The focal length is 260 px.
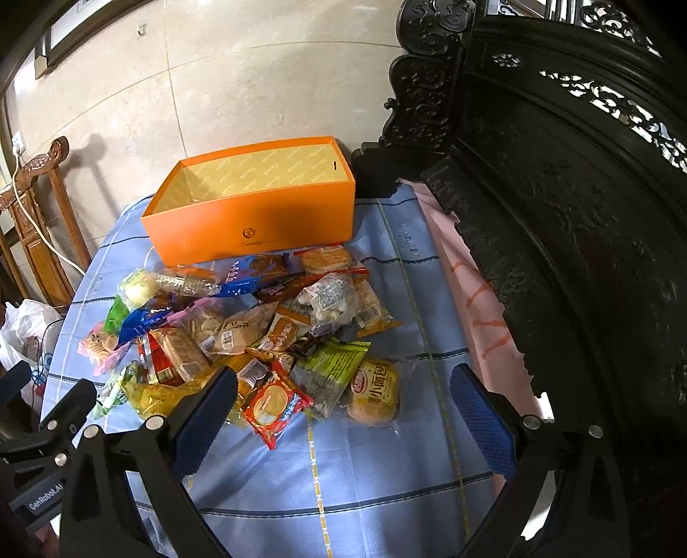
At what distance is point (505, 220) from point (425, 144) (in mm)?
212

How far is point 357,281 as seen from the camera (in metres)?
0.342

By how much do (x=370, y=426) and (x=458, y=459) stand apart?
0.105 meters

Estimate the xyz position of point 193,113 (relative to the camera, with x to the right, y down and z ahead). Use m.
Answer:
(-0.307, -0.358, 0.384)

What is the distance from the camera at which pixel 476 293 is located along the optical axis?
13.76 inches

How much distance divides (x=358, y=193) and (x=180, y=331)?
0.386m

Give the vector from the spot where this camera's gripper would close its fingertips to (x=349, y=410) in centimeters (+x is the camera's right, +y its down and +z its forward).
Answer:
(0.4, 8.3, 11.4)

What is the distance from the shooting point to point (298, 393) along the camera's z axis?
0.235 meters

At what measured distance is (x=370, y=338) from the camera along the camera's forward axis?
1.025 feet

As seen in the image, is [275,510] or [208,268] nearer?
[275,510]

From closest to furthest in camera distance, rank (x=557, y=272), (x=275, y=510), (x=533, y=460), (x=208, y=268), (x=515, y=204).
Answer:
(x=533, y=460)
(x=275, y=510)
(x=557, y=272)
(x=515, y=204)
(x=208, y=268)

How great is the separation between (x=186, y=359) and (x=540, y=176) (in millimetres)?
467

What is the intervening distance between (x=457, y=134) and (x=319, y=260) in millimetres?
335

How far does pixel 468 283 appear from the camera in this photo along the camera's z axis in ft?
1.188

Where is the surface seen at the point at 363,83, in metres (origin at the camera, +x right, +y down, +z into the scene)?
(0.036, -0.393, 0.389)

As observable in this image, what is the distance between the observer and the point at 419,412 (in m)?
0.254

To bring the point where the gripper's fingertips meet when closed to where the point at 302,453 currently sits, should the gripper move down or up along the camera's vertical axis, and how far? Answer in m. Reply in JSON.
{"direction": "down", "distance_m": 0.127}

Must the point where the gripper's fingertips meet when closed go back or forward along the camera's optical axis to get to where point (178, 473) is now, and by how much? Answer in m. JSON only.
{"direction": "back", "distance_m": 0.078}

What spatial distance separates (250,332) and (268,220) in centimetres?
15.5

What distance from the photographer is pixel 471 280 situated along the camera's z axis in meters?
0.366

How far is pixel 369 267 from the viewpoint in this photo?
0.379 meters

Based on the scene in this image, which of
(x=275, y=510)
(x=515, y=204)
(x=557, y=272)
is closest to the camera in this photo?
(x=275, y=510)

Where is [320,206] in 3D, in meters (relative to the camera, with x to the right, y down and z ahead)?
(-0.031, -0.111, 0.339)

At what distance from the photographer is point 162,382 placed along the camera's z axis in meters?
0.233

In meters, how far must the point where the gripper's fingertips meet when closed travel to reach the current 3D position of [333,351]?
0.153

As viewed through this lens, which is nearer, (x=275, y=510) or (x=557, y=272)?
(x=275, y=510)

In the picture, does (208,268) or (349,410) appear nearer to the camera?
(349,410)
